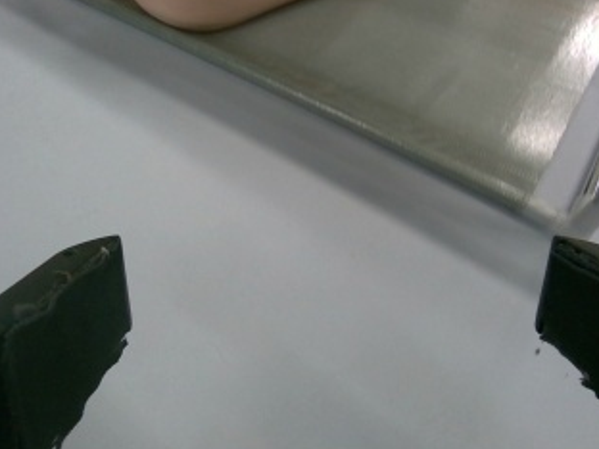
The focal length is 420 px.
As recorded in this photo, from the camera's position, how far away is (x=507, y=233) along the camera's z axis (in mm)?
214

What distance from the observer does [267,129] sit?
0.253 meters

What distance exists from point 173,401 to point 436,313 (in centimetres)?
12.0

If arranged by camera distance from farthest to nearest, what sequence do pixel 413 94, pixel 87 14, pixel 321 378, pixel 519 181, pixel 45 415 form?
pixel 87 14 → pixel 413 94 → pixel 519 181 → pixel 321 378 → pixel 45 415

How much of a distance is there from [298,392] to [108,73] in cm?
24.1

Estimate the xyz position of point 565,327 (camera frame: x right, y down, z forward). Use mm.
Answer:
(51, 20, 81)

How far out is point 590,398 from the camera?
0.563 feet

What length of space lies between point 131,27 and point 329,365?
28.3 centimetres

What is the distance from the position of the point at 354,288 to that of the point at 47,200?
17.0 cm

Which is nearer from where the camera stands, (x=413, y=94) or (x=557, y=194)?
(x=557, y=194)

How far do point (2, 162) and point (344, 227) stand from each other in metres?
0.199

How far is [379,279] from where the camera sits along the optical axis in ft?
0.656

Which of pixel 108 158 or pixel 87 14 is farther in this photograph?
pixel 87 14

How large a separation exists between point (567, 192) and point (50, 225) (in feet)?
0.905

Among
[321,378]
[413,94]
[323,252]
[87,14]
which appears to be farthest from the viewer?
[87,14]

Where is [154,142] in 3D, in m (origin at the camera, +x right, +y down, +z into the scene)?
(-0.086, -0.048, 0.247)

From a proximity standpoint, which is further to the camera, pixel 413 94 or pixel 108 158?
pixel 413 94

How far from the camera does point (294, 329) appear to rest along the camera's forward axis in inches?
7.34

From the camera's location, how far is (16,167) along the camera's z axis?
0.771 ft

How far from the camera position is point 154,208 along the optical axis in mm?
221

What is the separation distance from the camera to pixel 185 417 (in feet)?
0.545

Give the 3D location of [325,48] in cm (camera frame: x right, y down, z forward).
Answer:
(1.8, -12.4, 29.5)

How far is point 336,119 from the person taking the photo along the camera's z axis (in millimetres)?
254
